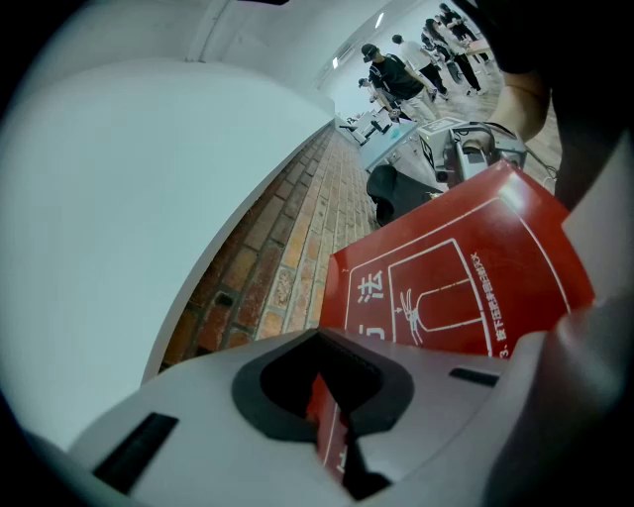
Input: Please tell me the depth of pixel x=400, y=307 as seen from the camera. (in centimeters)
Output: 9.8 cm
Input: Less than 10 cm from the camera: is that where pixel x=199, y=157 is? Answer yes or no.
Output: No
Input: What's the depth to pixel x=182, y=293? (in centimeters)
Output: 14.9 cm
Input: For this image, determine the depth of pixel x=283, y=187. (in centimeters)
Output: 55.8 cm
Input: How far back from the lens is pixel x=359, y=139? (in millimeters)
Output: 2237 mm
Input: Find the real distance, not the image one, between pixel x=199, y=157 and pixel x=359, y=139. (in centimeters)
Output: 294.9 cm
